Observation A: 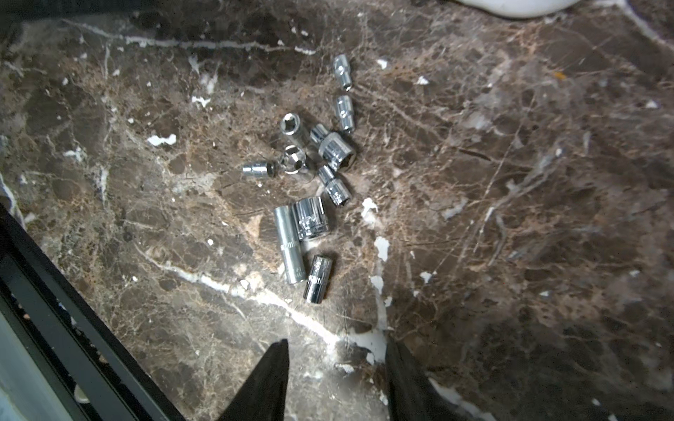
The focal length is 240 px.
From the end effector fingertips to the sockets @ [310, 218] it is 6.4 cm.
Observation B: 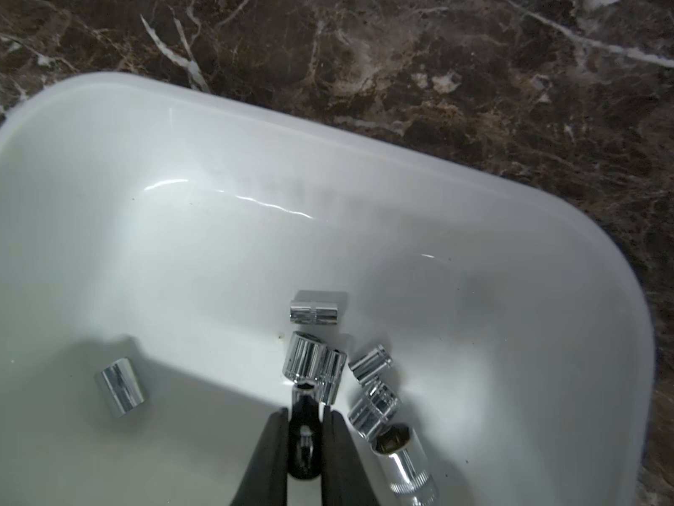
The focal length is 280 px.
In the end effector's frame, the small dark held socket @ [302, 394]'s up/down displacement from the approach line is 0.5 cm up.
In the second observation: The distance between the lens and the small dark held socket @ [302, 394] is 9.8 cm.
